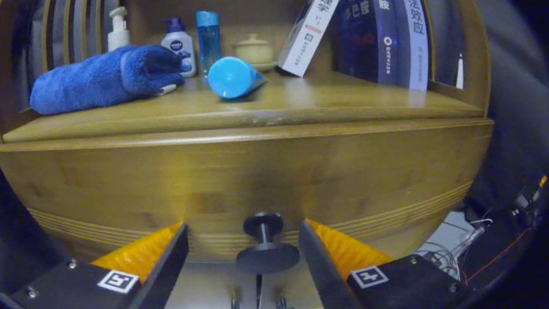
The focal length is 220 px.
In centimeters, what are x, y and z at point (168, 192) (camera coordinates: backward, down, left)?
(-12.2, 2.8, 6.5)

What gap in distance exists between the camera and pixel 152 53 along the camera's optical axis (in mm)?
167

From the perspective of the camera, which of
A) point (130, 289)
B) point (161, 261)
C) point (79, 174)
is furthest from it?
point (79, 174)

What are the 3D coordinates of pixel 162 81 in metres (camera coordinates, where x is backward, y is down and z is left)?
(-0.186, -0.083, 0.110)

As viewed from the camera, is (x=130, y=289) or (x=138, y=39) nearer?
(x=130, y=289)

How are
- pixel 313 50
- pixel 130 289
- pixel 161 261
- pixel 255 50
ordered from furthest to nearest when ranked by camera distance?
pixel 255 50 > pixel 313 50 > pixel 161 261 > pixel 130 289

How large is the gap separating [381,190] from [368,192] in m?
0.01

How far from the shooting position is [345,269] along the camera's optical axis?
88 millimetres

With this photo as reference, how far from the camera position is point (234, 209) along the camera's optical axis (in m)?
0.14

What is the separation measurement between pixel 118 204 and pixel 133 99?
114 millimetres

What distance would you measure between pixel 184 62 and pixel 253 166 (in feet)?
1.05

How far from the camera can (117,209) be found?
0.12 m

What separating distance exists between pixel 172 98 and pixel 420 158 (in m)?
0.21

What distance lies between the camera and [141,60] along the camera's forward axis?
0.501 ft

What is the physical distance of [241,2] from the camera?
350 millimetres

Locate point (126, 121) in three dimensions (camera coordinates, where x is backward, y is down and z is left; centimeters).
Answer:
(-10.8, -2.2, 8.8)

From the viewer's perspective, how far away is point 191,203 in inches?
5.06

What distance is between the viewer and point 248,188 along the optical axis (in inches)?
5.08

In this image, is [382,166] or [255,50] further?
[255,50]

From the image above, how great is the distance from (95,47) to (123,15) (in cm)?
8.7

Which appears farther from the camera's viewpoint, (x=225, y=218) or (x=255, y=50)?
(x=255, y=50)

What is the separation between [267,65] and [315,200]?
28.4 centimetres

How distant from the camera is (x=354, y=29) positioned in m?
0.29
